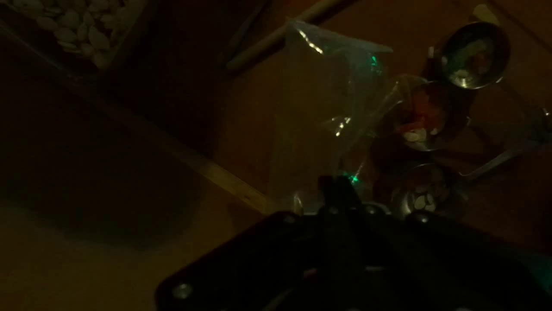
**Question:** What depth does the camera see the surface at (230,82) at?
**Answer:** ~13.9 inches

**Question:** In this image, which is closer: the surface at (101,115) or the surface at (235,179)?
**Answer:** the surface at (101,115)

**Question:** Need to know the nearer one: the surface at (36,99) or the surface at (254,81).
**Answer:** the surface at (36,99)

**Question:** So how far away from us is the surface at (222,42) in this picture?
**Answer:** ~13.4 inches

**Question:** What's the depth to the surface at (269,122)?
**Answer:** ~14.3 inches

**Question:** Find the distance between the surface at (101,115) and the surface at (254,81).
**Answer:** ~6.3 inches

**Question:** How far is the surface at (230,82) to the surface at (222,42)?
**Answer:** ~1.7 inches

